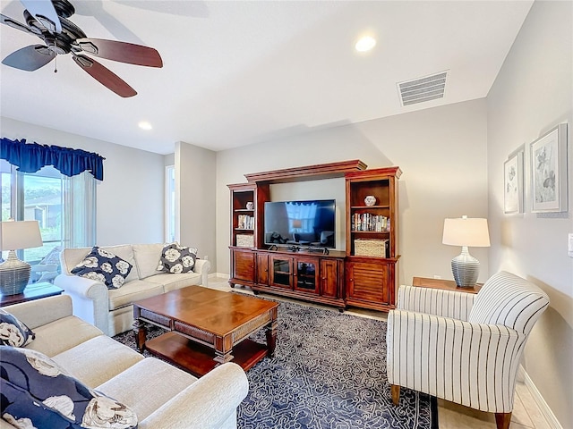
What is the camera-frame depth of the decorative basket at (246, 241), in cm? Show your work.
Edge pixels: (236, 240), (254, 240)
Physical size across the view ≈ 31.5 cm
Size in pixels = 254 − 236 = 18 px
Focal length ≈ 260 px
Distance = focal length × physical size / size in pixels = 260 × 31.5 / 18 = 455.0 cm
